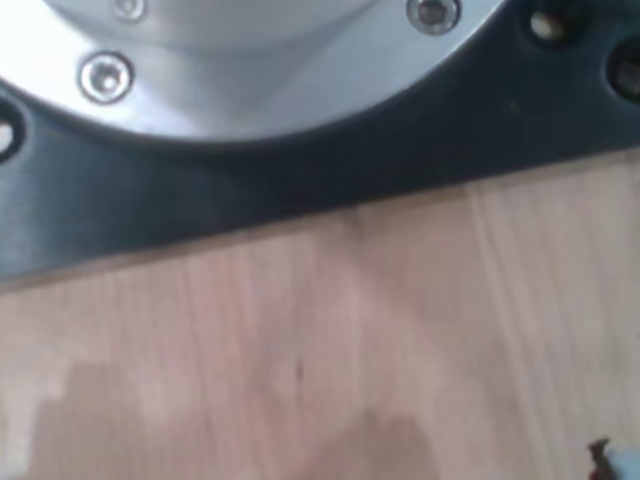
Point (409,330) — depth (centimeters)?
Estimated at 17.7 cm.

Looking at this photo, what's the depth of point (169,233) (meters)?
0.173 m, roughly.

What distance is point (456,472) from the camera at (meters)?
Close to 0.175 m.

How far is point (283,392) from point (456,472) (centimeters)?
About 3.1 cm.

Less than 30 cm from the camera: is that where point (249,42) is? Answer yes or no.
Yes

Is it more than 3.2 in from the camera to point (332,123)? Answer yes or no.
Yes

